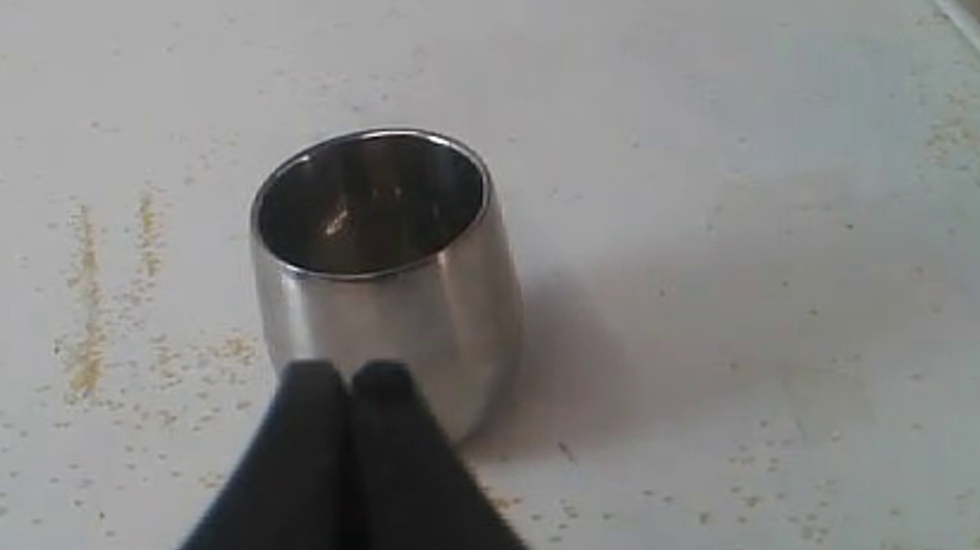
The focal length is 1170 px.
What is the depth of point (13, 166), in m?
0.511
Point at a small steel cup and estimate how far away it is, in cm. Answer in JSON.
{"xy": [378, 245], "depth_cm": 35.2}
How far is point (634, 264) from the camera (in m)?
0.383
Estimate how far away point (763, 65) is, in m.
0.469
